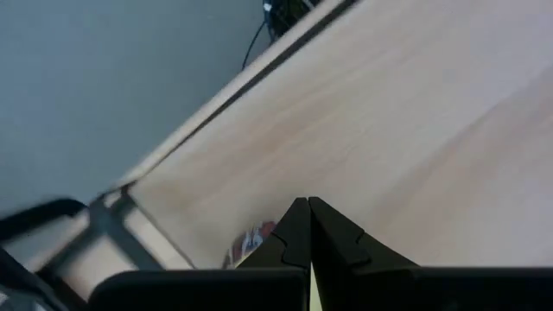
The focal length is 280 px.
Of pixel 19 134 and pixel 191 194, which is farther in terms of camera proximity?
pixel 19 134

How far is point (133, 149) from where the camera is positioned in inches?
41.30

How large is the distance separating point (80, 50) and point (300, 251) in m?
1.233

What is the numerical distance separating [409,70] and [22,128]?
1.366 metres

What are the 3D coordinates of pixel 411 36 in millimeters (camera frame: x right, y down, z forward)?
(68, -62, 142)

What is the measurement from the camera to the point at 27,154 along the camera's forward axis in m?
1.057

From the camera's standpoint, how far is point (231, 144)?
15.2 cm

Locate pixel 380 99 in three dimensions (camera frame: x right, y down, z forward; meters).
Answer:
(0.054, -0.031, 0.147)

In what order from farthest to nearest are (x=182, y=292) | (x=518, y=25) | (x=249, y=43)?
(x=249, y=43) → (x=518, y=25) → (x=182, y=292)

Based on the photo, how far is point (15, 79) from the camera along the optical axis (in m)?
1.005

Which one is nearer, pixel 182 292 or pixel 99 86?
pixel 182 292

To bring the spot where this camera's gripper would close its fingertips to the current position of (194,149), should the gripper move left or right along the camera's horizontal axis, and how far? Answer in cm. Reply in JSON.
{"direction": "left", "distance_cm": 5.6}

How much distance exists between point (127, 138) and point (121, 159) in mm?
85

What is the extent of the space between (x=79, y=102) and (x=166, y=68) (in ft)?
1.147

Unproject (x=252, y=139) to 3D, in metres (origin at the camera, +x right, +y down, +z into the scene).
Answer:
(-0.014, -0.010, 0.151)

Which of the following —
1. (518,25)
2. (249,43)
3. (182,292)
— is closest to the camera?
(182,292)

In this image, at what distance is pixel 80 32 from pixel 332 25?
45.94 inches

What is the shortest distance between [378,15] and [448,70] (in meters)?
0.046

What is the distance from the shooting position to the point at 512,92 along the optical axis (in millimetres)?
147

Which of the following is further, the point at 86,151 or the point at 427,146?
the point at 86,151

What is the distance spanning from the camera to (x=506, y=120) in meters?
0.149

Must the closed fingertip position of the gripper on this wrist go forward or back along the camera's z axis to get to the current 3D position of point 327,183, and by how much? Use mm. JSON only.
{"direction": "forward", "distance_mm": 46}

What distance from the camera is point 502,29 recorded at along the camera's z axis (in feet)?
0.463

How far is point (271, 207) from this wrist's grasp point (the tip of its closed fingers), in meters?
0.051

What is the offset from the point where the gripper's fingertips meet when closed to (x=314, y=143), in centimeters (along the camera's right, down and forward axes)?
(0.9, -2.7, 4.2)

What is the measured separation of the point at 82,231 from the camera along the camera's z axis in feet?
0.966

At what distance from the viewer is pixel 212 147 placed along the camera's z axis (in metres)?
0.152
